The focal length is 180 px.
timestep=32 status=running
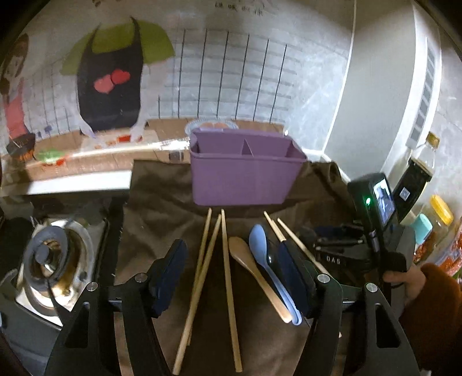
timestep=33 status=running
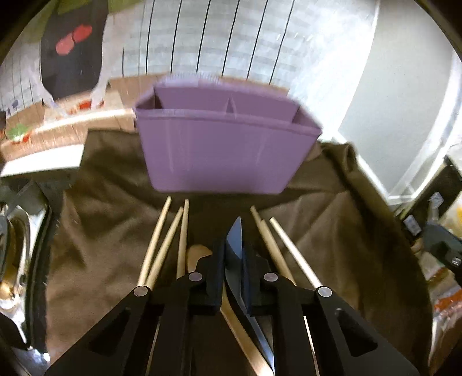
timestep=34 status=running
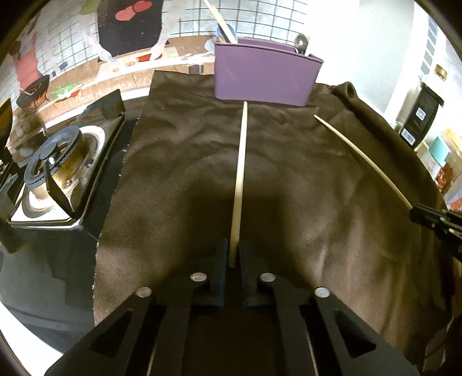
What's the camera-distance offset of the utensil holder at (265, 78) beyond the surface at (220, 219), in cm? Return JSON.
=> {"estimate_cm": 10.1}
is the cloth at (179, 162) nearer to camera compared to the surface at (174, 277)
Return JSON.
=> {"estimate": false}
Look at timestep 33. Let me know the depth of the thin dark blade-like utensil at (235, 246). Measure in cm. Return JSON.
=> {"estimate_cm": 11.2}
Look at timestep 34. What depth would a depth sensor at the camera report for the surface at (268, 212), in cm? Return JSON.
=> {"estimate_cm": 14.9}
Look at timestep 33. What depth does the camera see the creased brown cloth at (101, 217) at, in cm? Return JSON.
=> {"estimate_cm": 14.8}
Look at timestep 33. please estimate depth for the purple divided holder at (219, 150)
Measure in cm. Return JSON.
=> {"estimate_cm": 16.4}
